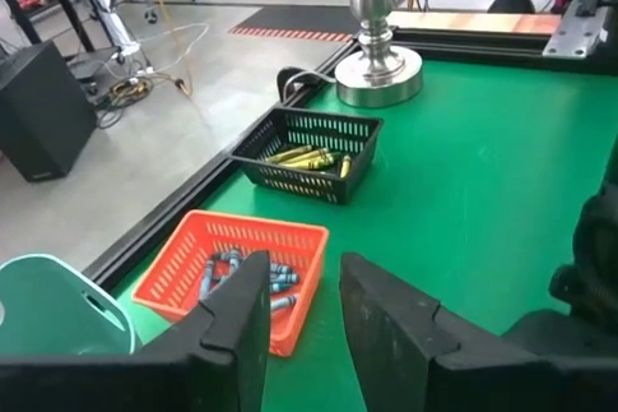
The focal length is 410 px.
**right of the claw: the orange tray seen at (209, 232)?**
no

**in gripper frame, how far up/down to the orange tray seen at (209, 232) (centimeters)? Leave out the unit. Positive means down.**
12.6

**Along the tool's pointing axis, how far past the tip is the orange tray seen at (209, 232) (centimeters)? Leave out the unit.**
29.6

